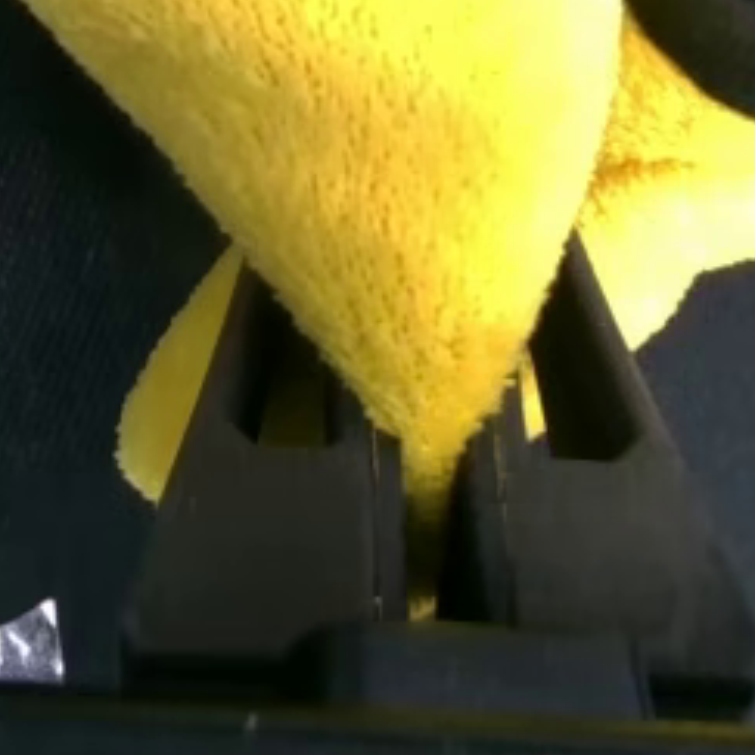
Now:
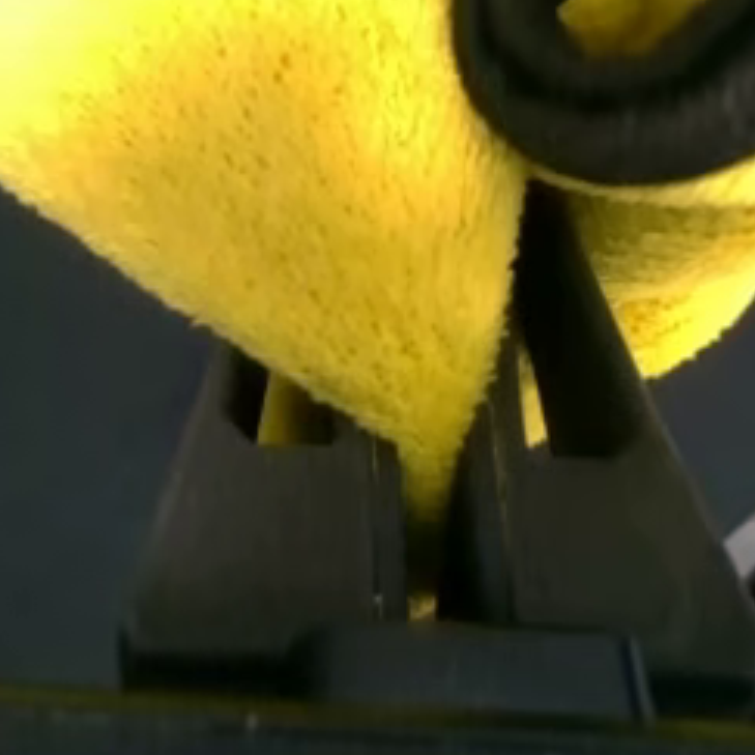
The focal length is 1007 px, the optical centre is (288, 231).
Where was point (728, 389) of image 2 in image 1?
out of view
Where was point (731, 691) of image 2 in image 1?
on the gripper
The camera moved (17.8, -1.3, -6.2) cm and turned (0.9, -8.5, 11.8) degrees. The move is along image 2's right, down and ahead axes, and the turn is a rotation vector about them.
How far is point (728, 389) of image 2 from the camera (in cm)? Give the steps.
In image 1: out of view, so can't triangulate
Estimated depth ≈ 34.7 cm
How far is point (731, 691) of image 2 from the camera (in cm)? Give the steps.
In image 1: it moves with the camera, so can't triangulate
Estimated depth ≈ 7.2 cm
